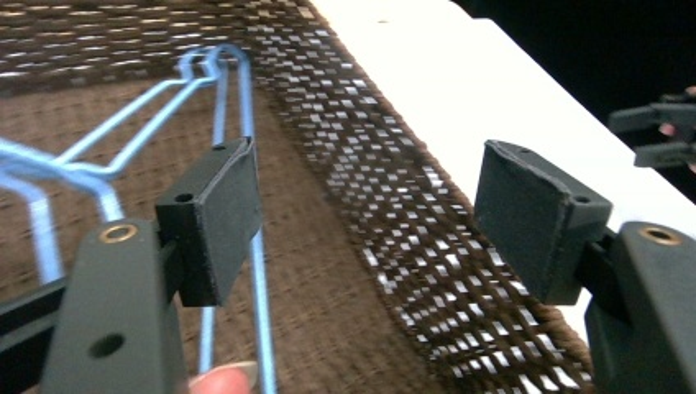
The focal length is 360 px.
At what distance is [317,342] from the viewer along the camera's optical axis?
23.7cm

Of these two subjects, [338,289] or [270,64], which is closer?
[338,289]

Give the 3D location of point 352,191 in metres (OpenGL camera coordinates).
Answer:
(0.003, 0.005, -0.275)

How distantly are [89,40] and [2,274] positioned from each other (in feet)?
0.60

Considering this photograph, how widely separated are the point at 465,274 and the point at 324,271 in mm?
107

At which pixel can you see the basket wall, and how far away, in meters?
(386,189), 0.241 meters

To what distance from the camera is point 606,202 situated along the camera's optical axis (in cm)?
7.6

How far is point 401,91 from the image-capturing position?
1.462 feet

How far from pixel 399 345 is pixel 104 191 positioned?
234mm

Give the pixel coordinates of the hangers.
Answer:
(247, 105)

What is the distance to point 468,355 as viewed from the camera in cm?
22.0

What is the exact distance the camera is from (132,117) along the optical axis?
0.29 m

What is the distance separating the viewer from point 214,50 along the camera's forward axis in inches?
13.57

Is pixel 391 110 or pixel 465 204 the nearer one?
pixel 465 204

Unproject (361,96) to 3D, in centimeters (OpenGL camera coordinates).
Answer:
(0.9, 6.6, -23.3)

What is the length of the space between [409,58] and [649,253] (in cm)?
48.1

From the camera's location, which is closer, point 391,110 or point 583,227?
point 583,227

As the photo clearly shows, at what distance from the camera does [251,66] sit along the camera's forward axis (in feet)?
1.16

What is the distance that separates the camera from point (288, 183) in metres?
0.30
